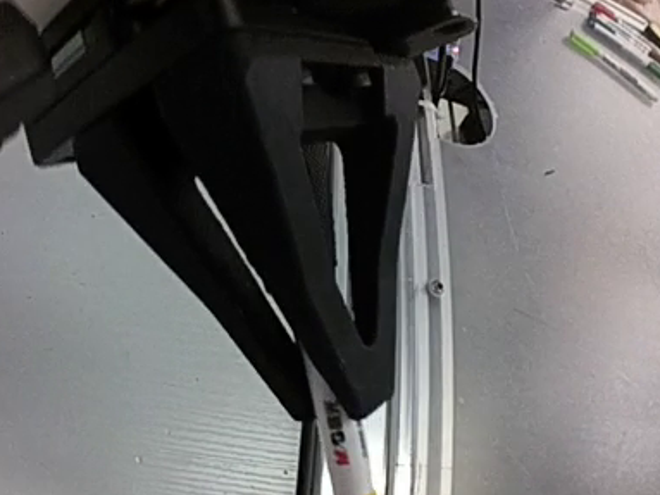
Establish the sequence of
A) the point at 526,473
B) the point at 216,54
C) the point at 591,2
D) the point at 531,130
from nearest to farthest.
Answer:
the point at 216,54, the point at 526,473, the point at 531,130, the point at 591,2

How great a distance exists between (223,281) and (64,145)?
46mm

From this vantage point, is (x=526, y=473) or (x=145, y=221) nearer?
(x=145, y=221)

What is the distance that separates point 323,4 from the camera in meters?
0.103

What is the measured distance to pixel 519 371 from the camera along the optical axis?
0.410 meters

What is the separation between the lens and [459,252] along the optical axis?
43.5 centimetres

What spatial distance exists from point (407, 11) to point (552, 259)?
1.296 feet

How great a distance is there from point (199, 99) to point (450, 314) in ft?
1.108

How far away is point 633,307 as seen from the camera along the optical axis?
19.19 inches

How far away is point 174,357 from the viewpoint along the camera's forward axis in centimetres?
33.5

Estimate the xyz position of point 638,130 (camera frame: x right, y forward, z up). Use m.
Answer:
(0.366, 0.622, 0.138)

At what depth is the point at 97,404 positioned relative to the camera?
306 mm

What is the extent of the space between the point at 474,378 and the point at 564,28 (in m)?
0.485

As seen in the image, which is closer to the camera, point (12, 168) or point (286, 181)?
point (286, 181)

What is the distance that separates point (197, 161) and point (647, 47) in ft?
2.684

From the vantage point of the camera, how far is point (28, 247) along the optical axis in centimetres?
33.0

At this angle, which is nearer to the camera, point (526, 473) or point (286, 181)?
point (286, 181)

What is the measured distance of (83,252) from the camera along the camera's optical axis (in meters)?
0.341

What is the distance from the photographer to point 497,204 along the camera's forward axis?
1.552 ft

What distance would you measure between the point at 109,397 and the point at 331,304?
0.808 ft

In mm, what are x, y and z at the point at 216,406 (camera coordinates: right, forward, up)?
(-66, 331, -93)

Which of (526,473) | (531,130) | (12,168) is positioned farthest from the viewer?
(531,130)

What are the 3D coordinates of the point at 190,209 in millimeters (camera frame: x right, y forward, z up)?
(-28, 116, 8)
